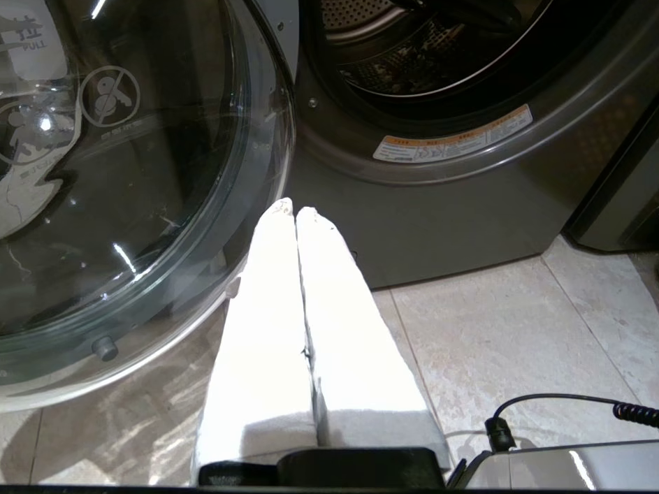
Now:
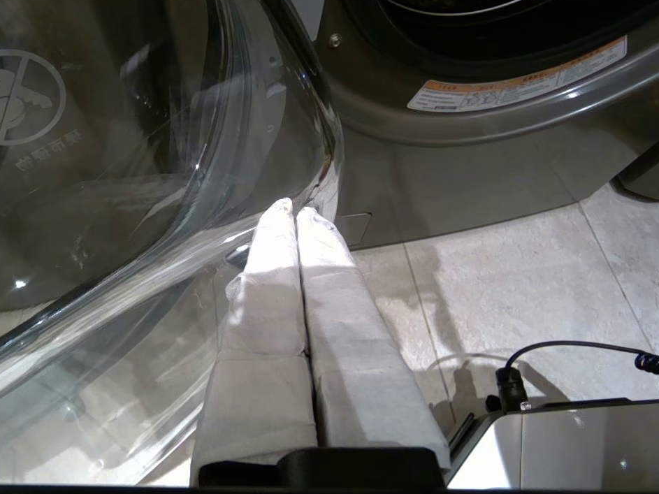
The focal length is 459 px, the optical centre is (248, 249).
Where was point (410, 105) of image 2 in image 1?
[375, 156]
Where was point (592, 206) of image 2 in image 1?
[552, 259]
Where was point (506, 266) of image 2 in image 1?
[481, 307]
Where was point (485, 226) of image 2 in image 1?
[460, 275]
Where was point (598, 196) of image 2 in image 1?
[557, 251]
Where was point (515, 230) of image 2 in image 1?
[487, 278]
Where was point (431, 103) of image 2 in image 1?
[391, 155]
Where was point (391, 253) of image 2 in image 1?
[379, 298]
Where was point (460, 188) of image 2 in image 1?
[427, 230]
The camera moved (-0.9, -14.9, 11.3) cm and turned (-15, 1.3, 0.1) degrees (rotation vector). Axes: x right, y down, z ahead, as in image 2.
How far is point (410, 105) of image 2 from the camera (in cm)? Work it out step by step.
In image 1: (375, 156)
Lens distortion: small
With the camera's turn undone = (375, 156) rotated by (15, -1.3, -0.1) degrees = (375, 21)
Disparity in y = 21 - 105 = -84 px
Pixels from centre = 21 - 249 = -228 px
Depth = (focal length × move down - pixels from centre × move ahead) / disparity = (459 × (-14.9) - (-228) × 11.3) / (-84) = (-6839.1 - (-2576.4)) / (-84) = -4262.7 / (-84) = 50.7 cm
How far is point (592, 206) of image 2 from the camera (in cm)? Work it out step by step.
In image 1: (552, 259)
Lens distortion: small
With the camera's turn undone = (552, 259) rotated by (15, -1.3, -0.1) degrees = (546, 137)
Disparity in y = 137 - 206 = -69 px
Pixels from centre = 137 - 249 = -112 px
Depth = (focal length × move down - pixels from centre × move ahead) / disparity = (459 × (-14.9) - (-112) × 11.3) / (-69) = (-6839.1 - (-1265.6)) / (-69) = -5573.5 / (-69) = 80.8 cm
